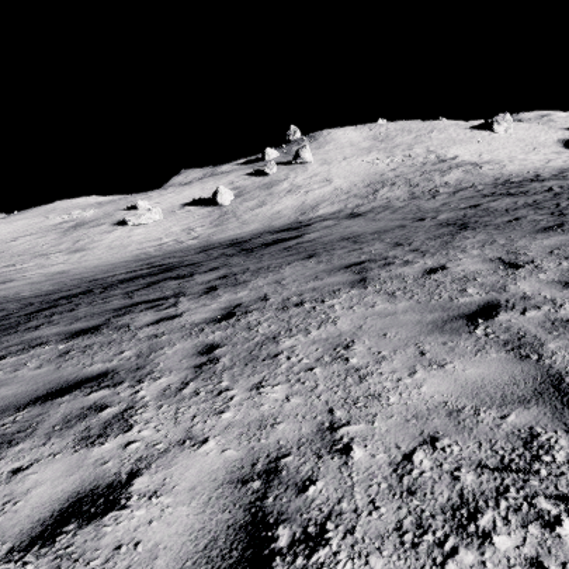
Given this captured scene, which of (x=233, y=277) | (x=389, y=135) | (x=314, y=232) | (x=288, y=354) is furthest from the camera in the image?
(x=389, y=135)

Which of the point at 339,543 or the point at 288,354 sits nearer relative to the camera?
the point at 339,543

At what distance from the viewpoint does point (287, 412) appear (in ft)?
10.4

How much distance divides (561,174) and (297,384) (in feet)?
110

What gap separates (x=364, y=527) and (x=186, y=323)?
429 cm

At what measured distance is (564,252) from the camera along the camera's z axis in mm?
6848

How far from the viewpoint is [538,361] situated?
3.42m

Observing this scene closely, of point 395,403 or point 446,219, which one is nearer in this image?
point 395,403

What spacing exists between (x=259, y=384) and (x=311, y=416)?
2.36 ft

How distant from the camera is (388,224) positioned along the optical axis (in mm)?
17928

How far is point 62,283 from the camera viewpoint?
61.1 ft

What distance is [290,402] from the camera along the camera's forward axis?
10.9 ft

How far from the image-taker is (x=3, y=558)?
216 centimetres

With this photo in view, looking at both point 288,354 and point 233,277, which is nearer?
point 288,354

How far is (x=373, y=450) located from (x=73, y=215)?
57.2 meters

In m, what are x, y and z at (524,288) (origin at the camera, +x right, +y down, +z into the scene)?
(2.77, 0.05, 5.25)

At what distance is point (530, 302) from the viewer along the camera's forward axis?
472cm

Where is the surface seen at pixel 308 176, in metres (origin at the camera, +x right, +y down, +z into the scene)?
(2.97, -13.55, 56.42)

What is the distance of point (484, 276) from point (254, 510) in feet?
16.2

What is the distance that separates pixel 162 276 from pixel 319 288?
7.55 metres

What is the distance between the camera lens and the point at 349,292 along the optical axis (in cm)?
626

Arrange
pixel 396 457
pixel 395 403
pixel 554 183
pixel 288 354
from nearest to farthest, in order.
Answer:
1. pixel 396 457
2. pixel 395 403
3. pixel 288 354
4. pixel 554 183

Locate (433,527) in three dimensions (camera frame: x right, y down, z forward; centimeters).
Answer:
(67, 109, 203)
